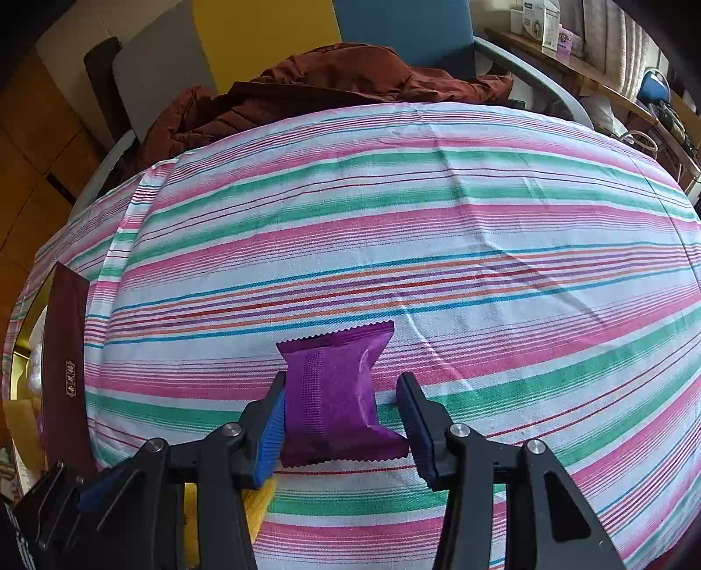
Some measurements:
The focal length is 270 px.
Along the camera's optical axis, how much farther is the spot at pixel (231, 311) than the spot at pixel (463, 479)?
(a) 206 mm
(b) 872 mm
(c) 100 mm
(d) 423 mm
(c)
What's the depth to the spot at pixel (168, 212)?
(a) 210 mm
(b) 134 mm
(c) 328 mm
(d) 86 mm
(a)
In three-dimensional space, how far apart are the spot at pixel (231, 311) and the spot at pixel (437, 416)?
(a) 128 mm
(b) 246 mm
(a)
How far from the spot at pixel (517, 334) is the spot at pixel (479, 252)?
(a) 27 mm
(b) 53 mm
(b)
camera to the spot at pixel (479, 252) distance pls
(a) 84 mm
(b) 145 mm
(b)
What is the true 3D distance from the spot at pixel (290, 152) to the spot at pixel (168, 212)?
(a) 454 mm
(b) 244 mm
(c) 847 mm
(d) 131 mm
(d)
